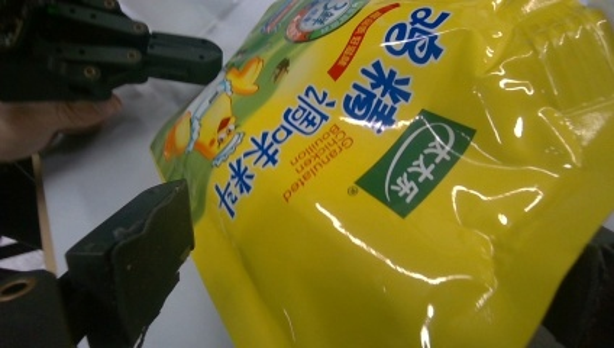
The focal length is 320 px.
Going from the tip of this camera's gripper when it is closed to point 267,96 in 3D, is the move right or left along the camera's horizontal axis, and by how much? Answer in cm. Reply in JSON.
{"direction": "left", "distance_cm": 2.6}

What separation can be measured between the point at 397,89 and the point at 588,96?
0.176 feet

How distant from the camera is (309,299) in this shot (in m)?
0.095

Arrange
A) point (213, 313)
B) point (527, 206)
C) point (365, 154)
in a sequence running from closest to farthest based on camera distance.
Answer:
point (527, 206) → point (365, 154) → point (213, 313)

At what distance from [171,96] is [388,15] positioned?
159mm

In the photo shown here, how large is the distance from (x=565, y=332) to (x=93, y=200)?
23.6 centimetres

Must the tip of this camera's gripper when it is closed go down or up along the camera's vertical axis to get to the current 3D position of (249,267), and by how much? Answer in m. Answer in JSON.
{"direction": "down", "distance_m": 0.026}

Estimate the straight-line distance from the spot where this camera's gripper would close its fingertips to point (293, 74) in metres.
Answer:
0.054

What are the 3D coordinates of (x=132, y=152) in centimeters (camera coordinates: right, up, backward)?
(-11.5, 1.4, -20.7)

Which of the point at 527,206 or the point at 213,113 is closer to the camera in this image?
the point at 527,206

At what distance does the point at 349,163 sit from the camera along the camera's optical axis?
0.358ft

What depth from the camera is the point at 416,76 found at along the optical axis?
0.109 m

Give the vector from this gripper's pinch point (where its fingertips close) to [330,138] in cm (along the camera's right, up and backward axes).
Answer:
(0.0, 1.9, -0.3)

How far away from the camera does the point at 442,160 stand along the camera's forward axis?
0.099 metres

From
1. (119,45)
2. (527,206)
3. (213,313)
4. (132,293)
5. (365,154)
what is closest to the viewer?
(132,293)

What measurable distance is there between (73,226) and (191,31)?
0.161 meters

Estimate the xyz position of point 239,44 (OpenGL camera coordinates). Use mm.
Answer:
(-44, 86, -209)

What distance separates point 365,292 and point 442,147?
0.051 metres

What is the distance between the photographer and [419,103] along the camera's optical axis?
0.354 feet

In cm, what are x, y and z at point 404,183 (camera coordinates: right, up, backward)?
(3.1, -0.3, -10.0)

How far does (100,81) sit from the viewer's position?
166 mm

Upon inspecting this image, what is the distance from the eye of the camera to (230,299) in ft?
0.359

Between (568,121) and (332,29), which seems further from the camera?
(332,29)

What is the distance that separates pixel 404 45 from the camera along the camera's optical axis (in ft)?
0.368

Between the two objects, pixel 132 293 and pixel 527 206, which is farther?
pixel 527 206

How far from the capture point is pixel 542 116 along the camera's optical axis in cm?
9.0
